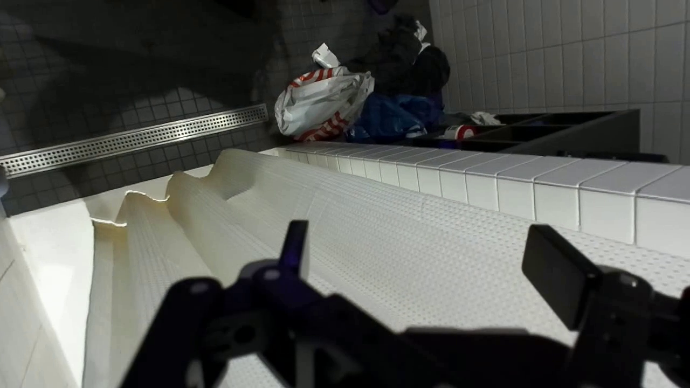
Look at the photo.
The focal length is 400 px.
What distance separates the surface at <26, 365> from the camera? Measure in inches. 41.3
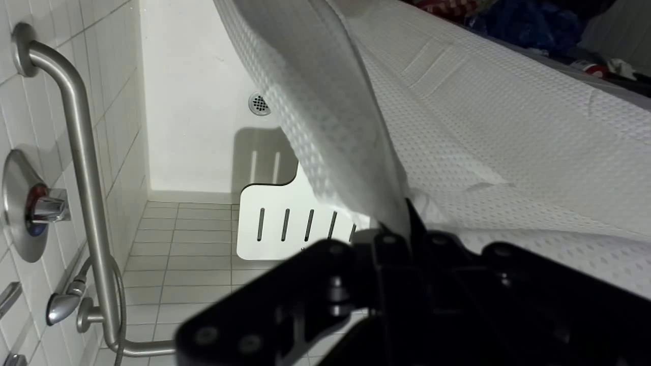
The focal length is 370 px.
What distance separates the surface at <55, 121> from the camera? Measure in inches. 27.8
